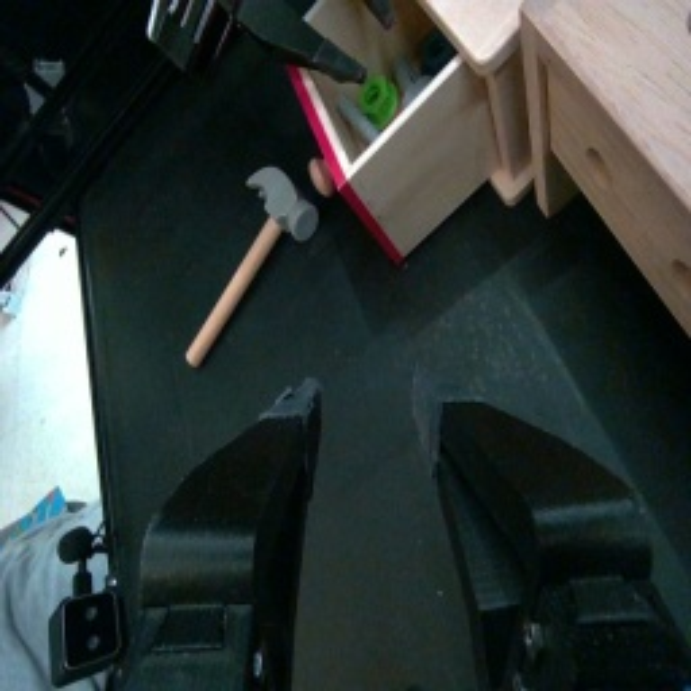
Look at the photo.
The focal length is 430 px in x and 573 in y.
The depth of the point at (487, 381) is 22 centimetres.
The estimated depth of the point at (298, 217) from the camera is 28 centimetres.
